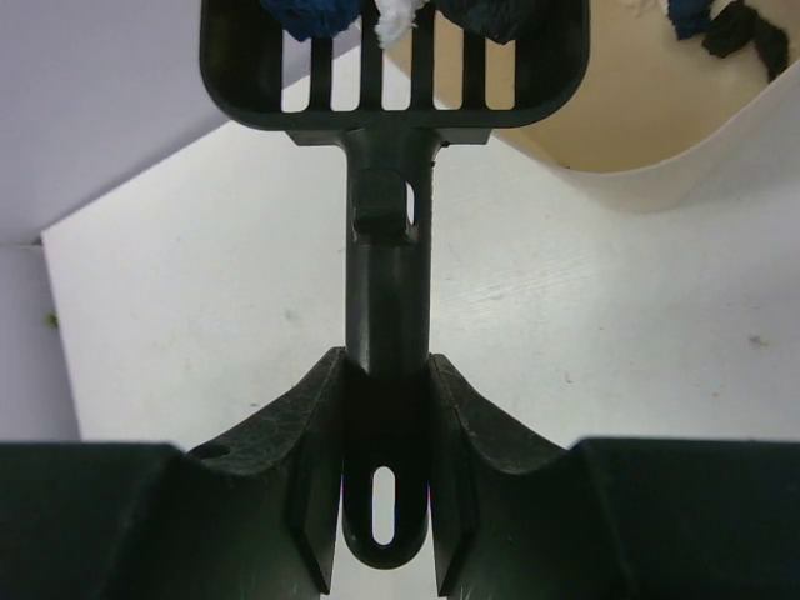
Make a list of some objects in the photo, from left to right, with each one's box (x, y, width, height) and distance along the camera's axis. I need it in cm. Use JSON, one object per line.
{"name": "beige bin", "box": [436, 0, 364, 211], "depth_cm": 40.1}
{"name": "black fabric clump", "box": [702, 0, 57, 59], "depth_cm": 36.7}
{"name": "black fabric clump", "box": [755, 16, 35, 65], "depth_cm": 35.7}

